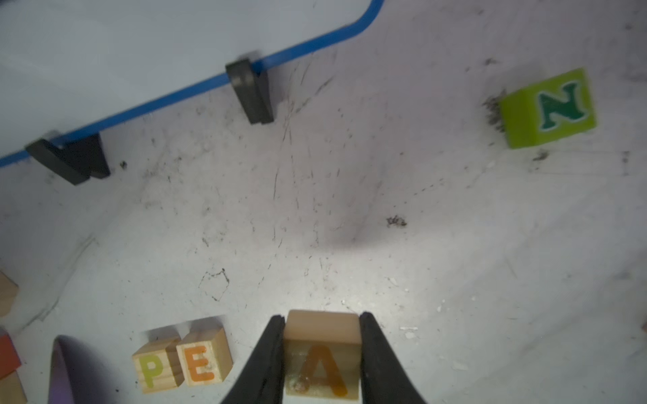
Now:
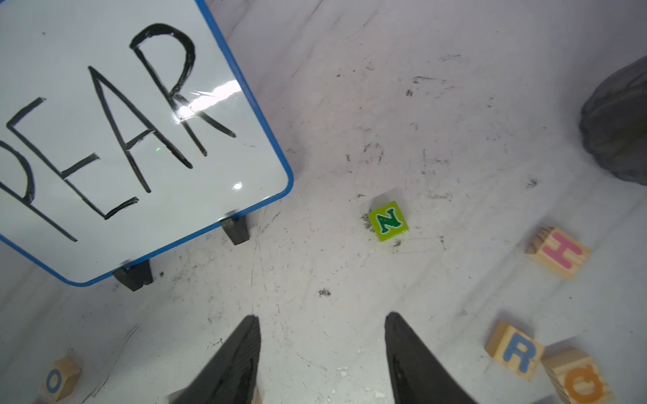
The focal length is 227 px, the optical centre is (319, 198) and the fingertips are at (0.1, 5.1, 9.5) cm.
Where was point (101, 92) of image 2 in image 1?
out of view
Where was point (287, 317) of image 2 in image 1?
[331, 251]
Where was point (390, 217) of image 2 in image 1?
[565, 99]
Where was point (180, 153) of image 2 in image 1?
out of view
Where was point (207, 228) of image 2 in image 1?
[201, 85]
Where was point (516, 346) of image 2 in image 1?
out of view
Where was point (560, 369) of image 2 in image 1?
out of view
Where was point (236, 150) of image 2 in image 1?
out of view
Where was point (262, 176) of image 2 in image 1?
out of view
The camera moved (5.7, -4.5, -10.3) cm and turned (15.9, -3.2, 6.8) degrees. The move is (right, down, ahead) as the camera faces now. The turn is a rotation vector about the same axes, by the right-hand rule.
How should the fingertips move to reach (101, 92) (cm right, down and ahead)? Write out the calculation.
In image 1: out of view, so can't triangulate
Estimated depth ≈ 19.1 cm
Right of the camera ≈ -18.5 cm
Down from the camera ≈ -8.4 cm
From the fingertips = (right, down, depth) - fingertips = (-18.5, -8.4, 19.1) - (0.1, 5.1, 9.5) = (-18.6, -13.5, 9.6) cm
Between the fingers? no
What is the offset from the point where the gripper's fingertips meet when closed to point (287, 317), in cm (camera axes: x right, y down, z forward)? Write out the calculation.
In image 1: (331, 251)
Lens distortion: small
Without the rotation = (331, 251) rotated by (-15.9, 3.2, -6.8) degrees = (357, 322)
Disparity in x = 357 - 287 = 70 px
Pixels from centre = 357 - 319 = 38 px
Depth = (focal length × move right - pixels from centre × move ahead) / disparity = (227 × 5.7 - 38 × (-10.3)) / 70 = (1293.9 - (-391.4)) / 70 = 1685.3 / 70 = 24.1 cm
Right of the camera ≈ -3.3 cm
Down from the camera ≈ 11.8 cm
From the fingertips = (right, down, depth) - fingertips = (-3.3, 11.8, 24.1) - (0.1, 5.1, 9.5) = (-3.4, 6.7, 14.6) cm
Between the fingers? no
